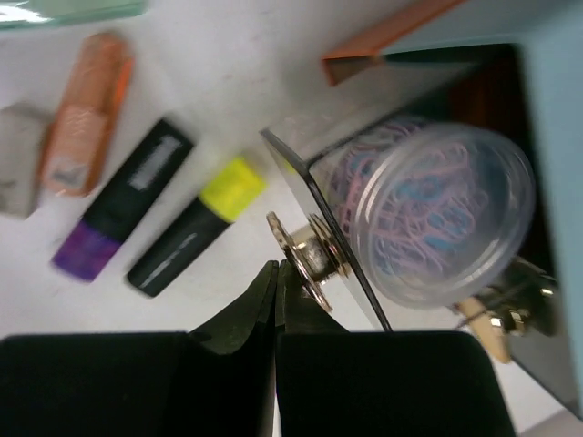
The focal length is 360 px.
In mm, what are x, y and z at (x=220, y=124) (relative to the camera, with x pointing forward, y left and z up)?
(209, 42, 56)

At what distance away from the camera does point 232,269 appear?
0.247 metres

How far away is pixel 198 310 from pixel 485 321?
180 mm

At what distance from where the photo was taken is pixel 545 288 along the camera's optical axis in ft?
0.402

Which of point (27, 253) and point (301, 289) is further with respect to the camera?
point (27, 253)

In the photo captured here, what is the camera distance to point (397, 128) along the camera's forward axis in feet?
0.339

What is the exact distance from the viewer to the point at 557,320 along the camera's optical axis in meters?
0.126

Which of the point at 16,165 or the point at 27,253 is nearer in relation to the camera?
the point at 16,165

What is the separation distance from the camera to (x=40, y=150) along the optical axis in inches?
7.15

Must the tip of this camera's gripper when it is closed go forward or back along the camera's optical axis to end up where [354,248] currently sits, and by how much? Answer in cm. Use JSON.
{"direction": "back", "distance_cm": 4.1}

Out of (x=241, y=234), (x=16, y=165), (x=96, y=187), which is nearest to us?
(x=16, y=165)

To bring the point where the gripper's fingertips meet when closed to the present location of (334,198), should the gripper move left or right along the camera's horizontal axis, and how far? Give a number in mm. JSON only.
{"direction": "right", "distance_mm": 18}

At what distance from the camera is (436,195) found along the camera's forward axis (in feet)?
0.347

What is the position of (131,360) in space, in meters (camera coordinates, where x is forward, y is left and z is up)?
(0.032, 0.015, -0.013)

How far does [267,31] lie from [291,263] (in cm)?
13.7

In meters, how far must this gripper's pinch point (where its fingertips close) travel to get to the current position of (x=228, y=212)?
0.077

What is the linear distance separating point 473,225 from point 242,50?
15.3 cm

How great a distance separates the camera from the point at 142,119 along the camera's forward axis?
0.197m

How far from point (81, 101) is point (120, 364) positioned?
7.26 inches

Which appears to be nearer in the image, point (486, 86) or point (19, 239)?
point (486, 86)

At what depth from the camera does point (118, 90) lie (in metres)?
0.182

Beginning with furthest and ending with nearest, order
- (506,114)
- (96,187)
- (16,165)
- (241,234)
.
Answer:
(241,234) → (96,187) → (16,165) → (506,114)

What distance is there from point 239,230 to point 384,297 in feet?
0.436

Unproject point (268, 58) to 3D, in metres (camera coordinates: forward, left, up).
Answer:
(0.202, 0.014, 0.091)

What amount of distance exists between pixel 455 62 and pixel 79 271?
0.694 feet

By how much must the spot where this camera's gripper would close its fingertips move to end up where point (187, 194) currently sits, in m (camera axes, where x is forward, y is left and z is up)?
(0.070, 0.059, 0.035)

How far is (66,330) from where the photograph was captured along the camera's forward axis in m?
0.233
